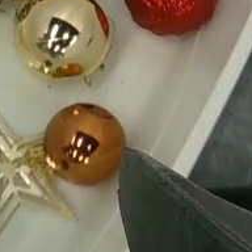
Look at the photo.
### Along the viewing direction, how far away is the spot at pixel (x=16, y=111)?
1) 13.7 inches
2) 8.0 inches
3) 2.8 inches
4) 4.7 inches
1

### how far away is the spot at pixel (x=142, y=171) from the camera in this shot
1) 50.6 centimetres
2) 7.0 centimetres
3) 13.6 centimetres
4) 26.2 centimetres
3

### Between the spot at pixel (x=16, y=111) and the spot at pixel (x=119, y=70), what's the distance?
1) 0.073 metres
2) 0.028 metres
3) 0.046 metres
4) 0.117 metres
1

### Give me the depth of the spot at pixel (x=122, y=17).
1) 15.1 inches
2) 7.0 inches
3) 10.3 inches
1

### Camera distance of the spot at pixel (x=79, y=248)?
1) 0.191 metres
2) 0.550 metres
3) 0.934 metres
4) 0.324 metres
4

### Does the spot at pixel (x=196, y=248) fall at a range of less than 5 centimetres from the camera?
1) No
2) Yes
1

